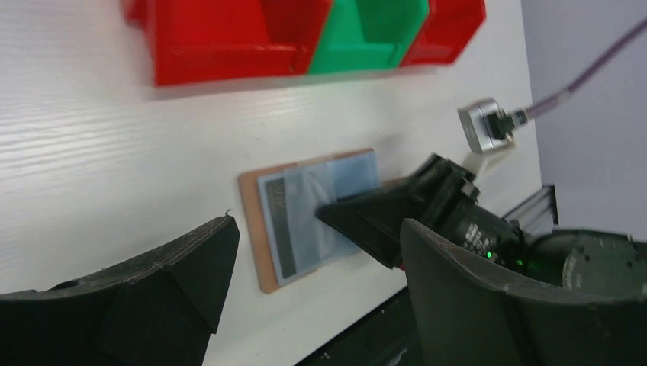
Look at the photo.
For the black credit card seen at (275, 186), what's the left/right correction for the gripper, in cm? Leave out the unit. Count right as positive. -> -4.2
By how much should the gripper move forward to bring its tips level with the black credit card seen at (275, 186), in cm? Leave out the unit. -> 10.0
